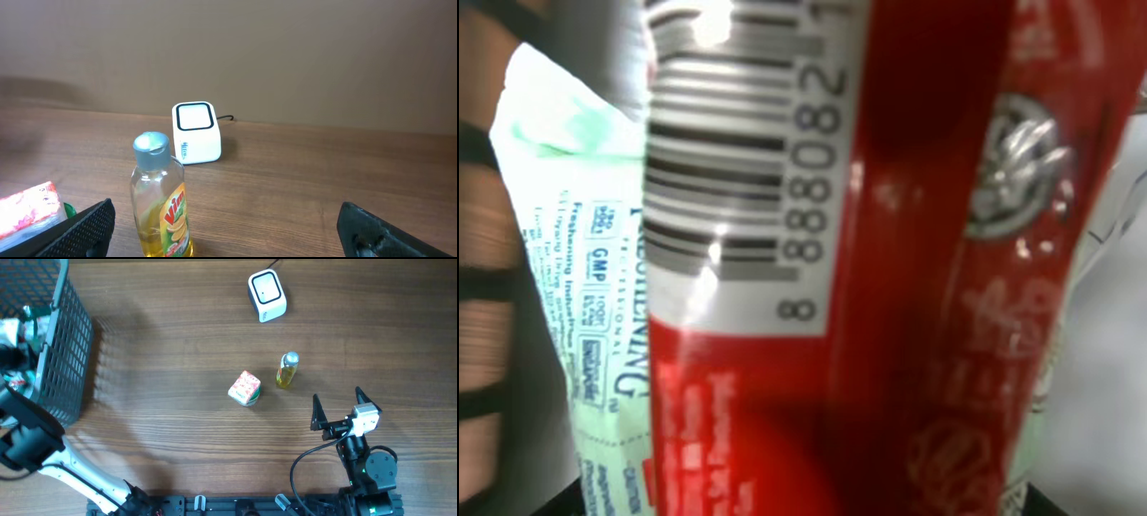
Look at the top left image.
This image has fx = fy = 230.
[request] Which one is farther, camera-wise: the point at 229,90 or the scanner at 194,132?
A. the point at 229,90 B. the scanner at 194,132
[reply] A.
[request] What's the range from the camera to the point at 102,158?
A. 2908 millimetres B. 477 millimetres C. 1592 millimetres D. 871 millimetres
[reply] B.
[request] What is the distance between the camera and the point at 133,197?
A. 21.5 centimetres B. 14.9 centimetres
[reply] A.
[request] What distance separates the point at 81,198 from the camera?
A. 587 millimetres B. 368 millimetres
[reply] B.
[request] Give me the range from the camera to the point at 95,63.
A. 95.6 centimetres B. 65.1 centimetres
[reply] B.
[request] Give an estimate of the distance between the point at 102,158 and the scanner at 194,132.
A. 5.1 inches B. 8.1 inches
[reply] B.
